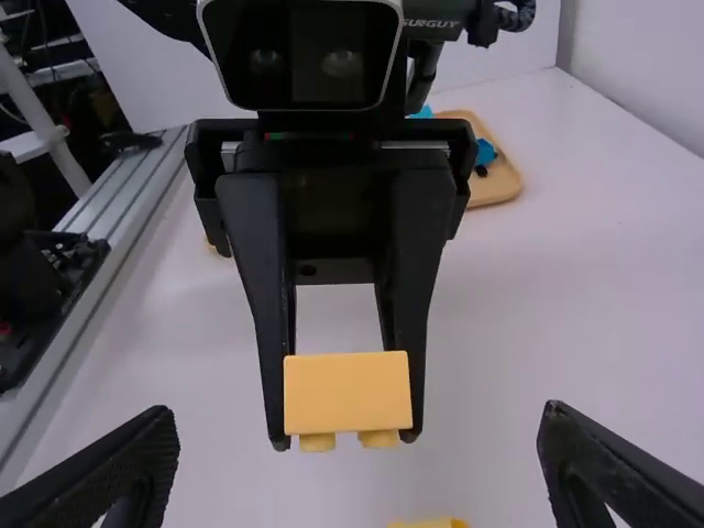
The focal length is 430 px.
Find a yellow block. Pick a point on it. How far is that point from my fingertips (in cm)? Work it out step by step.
Where the fingertips would meet: pixel (356, 427), depth ≈ 9.5 cm
Yellow block: pixel (349, 392), depth ≈ 10.9 cm
Forward = object depth - fingertip depth = 10.9 - 9.5 = 1.4 cm
Right of the fingertips ≈ -0.2 cm
Down from the fingertips ≈ -0.4 cm
Total distance = √(forward² + right² + down²) = √(1.4² + (-0.2)² + (-0.4)²) = 1.5 cm
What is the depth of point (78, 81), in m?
1.662
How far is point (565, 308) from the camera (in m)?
0.347
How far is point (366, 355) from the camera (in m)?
0.112
